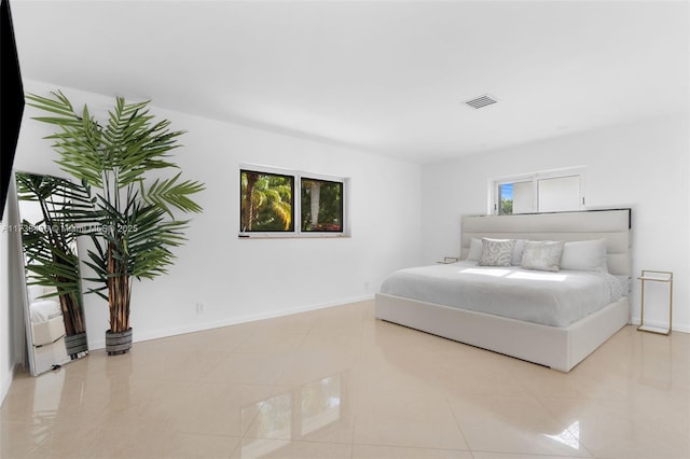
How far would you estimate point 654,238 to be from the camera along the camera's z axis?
3.66 metres

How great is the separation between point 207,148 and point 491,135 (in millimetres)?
3449

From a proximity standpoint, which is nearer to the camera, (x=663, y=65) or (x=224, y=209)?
(x=663, y=65)

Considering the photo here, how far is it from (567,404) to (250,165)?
375cm

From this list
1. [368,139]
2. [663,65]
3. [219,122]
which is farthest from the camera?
[368,139]

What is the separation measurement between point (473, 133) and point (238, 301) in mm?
3516

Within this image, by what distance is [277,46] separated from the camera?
2.22 m

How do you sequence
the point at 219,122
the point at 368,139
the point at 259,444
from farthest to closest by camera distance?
the point at 368,139 → the point at 219,122 → the point at 259,444

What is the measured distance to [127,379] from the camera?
2379 millimetres

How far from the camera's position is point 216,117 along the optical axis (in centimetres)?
359

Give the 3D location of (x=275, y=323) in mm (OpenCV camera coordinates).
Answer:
(-806, 1093, 3803)

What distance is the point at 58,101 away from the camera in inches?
113

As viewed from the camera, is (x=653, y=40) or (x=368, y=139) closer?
(x=653, y=40)

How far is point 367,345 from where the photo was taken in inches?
122

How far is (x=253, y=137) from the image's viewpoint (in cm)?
396

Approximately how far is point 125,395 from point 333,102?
2.86m

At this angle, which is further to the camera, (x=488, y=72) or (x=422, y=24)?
(x=488, y=72)

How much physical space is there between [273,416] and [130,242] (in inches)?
77.6

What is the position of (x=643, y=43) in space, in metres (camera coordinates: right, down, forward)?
(1.97, -1.23, 2.17)

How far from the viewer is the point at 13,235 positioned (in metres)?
2.61

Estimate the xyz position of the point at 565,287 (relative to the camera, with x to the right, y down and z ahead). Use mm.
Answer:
(1875, 490, 2791)

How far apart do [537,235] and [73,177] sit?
529 cm

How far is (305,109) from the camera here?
3342 mm
